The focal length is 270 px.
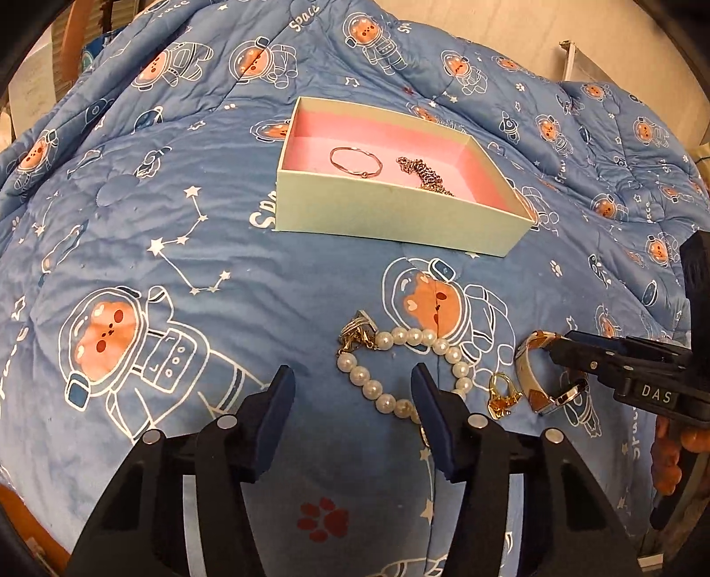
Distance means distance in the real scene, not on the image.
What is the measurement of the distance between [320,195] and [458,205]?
91 mm

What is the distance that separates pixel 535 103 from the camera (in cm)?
38.2

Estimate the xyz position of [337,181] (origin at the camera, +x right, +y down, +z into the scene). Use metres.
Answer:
(-0.009, -0.067, 0.146)

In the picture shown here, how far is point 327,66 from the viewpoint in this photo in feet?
1.026

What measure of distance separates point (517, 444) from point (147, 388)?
0.495ft

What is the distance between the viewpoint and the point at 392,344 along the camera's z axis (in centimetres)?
14.2

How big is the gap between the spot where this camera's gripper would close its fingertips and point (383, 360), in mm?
18

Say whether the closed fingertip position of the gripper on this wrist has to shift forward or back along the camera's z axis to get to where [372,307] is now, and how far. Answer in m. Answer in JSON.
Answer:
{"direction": "forward", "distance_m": 0.026}

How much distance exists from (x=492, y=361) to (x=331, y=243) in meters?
0.131

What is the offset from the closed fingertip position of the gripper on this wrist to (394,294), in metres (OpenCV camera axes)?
(0.025, -0.038, 0.036)

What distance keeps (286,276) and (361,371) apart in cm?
6.9

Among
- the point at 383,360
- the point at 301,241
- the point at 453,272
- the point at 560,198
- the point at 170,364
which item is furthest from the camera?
the point at 560,198

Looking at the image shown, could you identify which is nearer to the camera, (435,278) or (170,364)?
(170,364)

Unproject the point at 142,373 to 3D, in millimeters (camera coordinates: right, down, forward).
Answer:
(-101, 35, 98)

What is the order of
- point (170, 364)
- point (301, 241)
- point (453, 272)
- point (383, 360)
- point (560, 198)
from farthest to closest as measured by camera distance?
point (560, 198), point (453, 272), point (301, 241), point (383, 360), point (170, 364)

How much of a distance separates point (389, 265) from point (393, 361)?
0.068m

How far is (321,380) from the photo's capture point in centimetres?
12.4

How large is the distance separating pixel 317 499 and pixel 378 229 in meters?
0.163

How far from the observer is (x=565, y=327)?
18.9 cm

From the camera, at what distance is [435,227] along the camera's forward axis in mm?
185

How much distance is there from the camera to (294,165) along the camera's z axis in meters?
0.218

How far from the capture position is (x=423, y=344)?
15.1 cm

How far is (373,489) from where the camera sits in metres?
0.098

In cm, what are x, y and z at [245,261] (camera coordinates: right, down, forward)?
(-6.5, -2.3, 15.2)

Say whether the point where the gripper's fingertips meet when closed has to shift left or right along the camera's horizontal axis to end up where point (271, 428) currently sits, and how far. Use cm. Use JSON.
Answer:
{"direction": "left", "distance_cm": 2.7}

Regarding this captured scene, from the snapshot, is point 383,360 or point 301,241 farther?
point 301,241

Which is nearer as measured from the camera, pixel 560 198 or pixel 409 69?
pixel 560 198
